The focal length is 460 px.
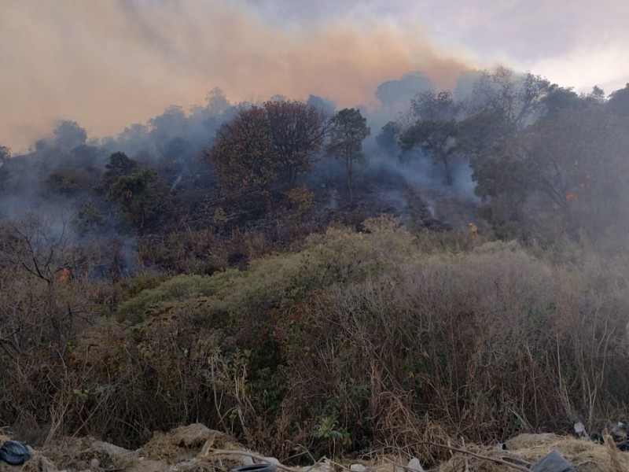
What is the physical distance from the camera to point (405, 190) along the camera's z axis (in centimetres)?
2064

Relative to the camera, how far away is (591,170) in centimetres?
1160

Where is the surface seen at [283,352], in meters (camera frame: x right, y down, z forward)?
(-0.37, 1.39, 5.46)

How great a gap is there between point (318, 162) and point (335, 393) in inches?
696

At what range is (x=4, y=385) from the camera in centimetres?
480

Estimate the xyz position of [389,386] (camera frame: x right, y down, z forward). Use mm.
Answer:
(773, 1550, 4723)

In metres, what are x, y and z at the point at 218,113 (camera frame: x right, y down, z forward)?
(-6.82, -8.65, 32.47)

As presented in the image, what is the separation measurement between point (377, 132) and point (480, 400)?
2545cm

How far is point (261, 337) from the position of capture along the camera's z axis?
584cm

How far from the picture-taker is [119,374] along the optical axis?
5082 millimetres

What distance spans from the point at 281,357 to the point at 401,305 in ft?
5.12

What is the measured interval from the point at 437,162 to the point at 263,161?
360 inches

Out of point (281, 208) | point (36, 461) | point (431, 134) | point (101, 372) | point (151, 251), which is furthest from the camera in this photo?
point (431, 134)

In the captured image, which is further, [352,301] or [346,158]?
[346,158]

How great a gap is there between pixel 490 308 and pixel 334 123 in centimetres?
1660

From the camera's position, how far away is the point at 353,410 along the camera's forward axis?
14.6 feet

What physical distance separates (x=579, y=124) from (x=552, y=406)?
33.4ft

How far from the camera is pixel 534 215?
12500 mm

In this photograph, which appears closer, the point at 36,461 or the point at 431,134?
the point at 36,461

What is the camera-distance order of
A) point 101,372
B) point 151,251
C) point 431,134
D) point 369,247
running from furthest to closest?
point 431,134, point 151,251, point 369,247, point 101,372

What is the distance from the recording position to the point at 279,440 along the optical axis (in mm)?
4160

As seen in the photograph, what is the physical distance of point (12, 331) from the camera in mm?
5297

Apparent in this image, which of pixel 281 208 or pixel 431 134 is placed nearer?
pixel 281 208
